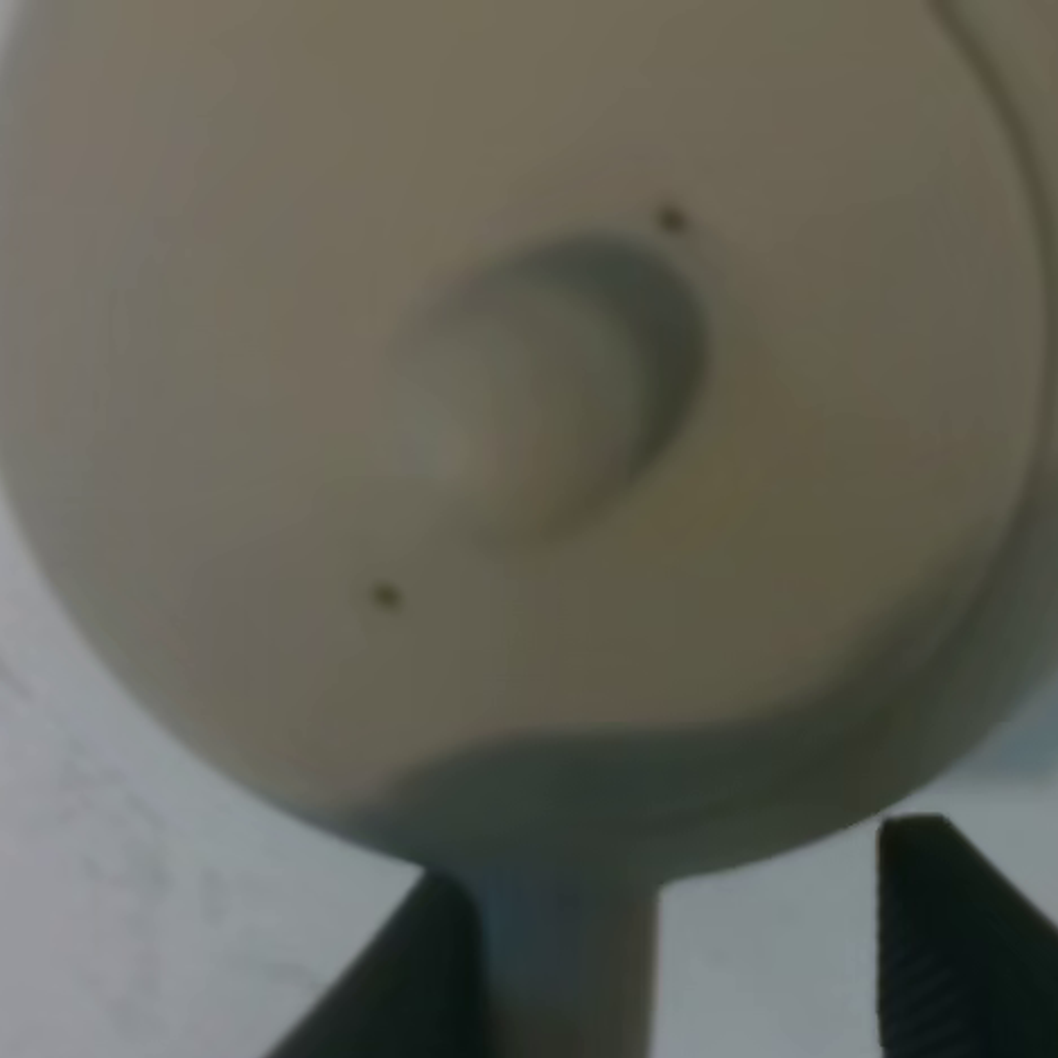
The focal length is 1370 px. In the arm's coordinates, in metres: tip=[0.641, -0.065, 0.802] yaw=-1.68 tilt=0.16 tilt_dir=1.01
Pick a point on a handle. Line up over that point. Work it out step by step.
Handle: at (565, 973)
Where the gripper would land: (660, 885)
Offset right in the image ≈ -0.006 m
Offset up in the image ≈ 0.001 m
Image right, in the arm's axes = (cos(yaw), sin(yaw)) = (cos(-1.68), sin(-1.68)) = (-0.109, -0.994)
Image up, in the arm's axes = (-sin(yaw), cos(yaw)) = (0.994, -0.109)
Move = offset right · image right + offset up · image up = -0.006 · (-0.109, -0.994) + 0.001 · (0.994, -0.109) = (0.002, 0.006) m
Goal = tip + move = (0.641, -0.065) + (0.002, 0.006) = (0.643, -0.059) m
Distance to move = √(0.002² + 0.006²) = 0.006 m
Lined up before moving (within 0.02 m)? 0.006 < 0.02, so yes
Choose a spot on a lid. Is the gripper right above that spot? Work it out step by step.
Lid: at (540, 431)
Where the gripper would land: (660, 885)
Offset right in the image ≈ -0.008 m
Offset up in the image ≈ 0.043 m
Image right, in the arm's axes = (cos(yaw), sin(yaw)) = (cos(-1.68), sin(-1.68)) = (-0.109, -0.994)
Image up, in the arm's axes = (-sin(yaw), cos(yaw)) = (0.994, -0.109)
Move = offset right · image right + offset up · image up = -0.008 · (-0.109, -0.994) + 0.043 · (0.994, -0.109) = (0.044, 0.003) m
Goal = tip + move = (0.641, -0.065) + (0.044, 0.003) = (0.685, -0.062) m
Distance to move = √(0.044² + 0.003²) = 0.044 m
Lined up (within 0.02 m)? 0.044 ≥ 0.02, so no
